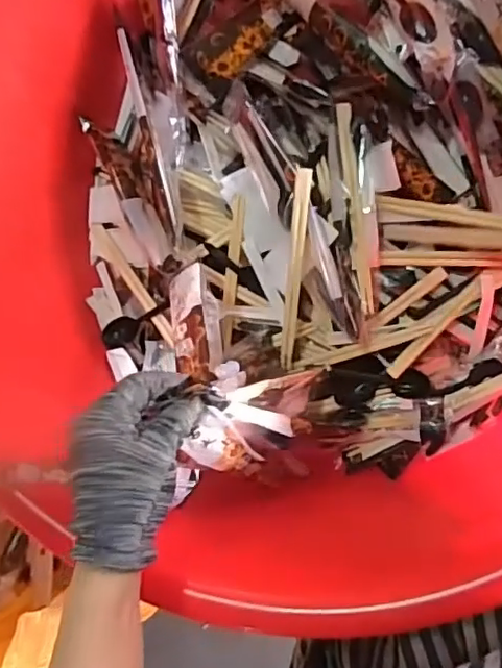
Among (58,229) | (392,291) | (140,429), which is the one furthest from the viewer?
(58,229)

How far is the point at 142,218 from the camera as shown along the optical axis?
2.030 ft

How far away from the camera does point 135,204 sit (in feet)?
2.04

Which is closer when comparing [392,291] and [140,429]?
[140,429]

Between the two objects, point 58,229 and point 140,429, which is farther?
point 58,229

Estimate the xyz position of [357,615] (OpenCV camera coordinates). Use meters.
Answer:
(0.079, 0.204, 0.429)

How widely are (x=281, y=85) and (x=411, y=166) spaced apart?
0.14m

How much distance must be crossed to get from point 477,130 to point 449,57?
87 mm

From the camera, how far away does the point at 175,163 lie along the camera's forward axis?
636 millimetres

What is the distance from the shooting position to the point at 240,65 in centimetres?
59.9

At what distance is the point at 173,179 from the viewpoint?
0.64 meters

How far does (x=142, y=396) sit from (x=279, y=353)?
0.23 meters

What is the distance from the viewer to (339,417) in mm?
618

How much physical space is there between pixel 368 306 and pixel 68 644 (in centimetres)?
36.7

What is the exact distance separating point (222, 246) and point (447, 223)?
0.720 ft

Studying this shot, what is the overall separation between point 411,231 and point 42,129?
14.64 inches

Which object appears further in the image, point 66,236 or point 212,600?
point 66,236

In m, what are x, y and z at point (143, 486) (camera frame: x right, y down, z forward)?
(-0.063, 0.094, 0.384)

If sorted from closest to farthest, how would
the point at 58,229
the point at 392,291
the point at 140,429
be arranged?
the point at 140,429 < the point at 392,291 < the point at 58,229

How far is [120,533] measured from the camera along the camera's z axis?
376 mm

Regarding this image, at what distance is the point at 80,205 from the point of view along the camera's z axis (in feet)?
2.29

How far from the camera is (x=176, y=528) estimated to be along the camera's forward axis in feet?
1.67

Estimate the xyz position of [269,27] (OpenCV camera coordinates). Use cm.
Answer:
(2.3, -28.8, 59.7)
